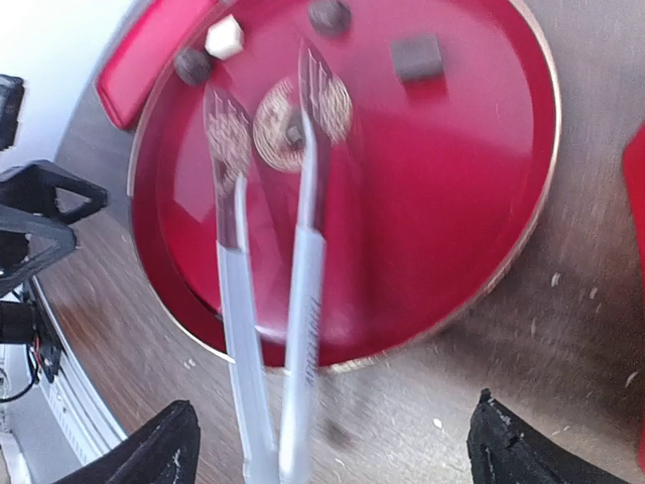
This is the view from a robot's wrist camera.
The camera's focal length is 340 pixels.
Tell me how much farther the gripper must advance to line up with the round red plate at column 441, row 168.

Roughly 107 millimetres.

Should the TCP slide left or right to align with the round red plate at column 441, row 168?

Right.

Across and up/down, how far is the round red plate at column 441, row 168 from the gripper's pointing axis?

Right by 57 millimetres, up by 53 millimetres.

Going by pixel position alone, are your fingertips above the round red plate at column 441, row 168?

No.

